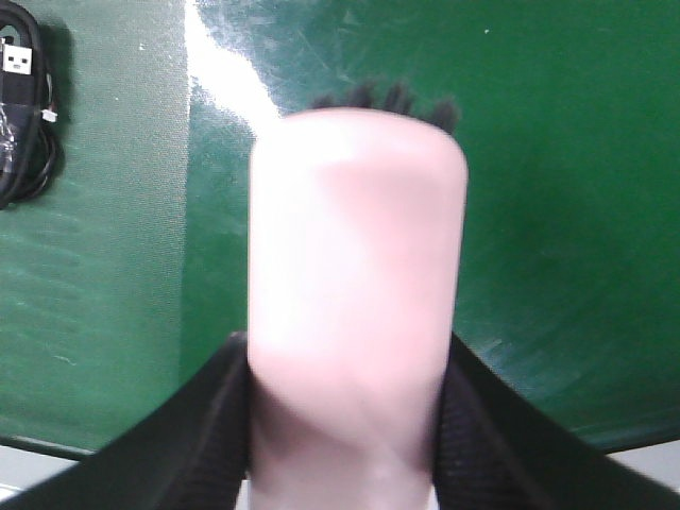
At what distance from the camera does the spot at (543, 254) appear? 10.0 inches
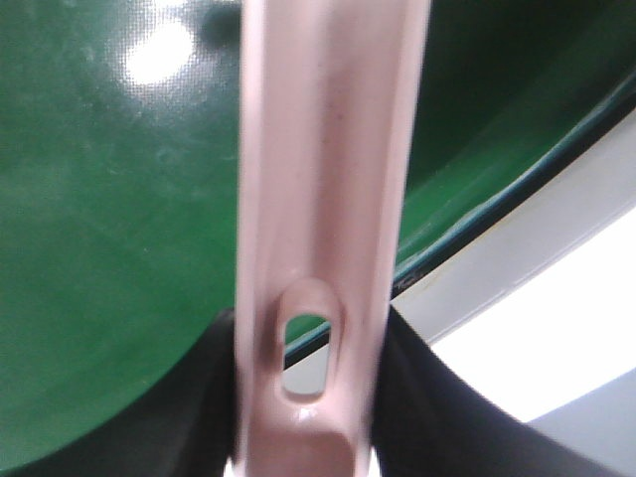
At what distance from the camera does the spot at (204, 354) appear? 3.6 inches
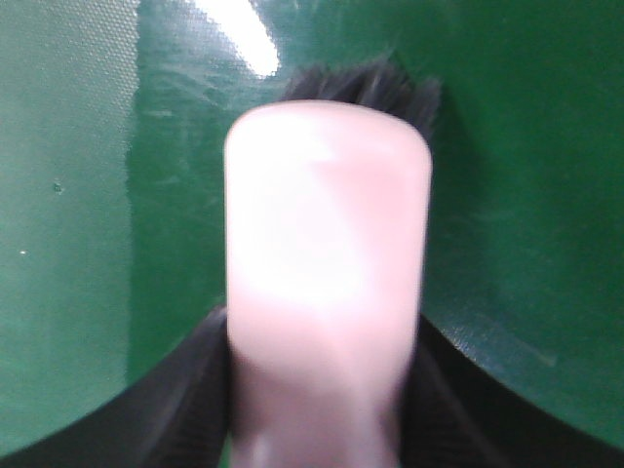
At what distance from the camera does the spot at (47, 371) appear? 7.2 inches
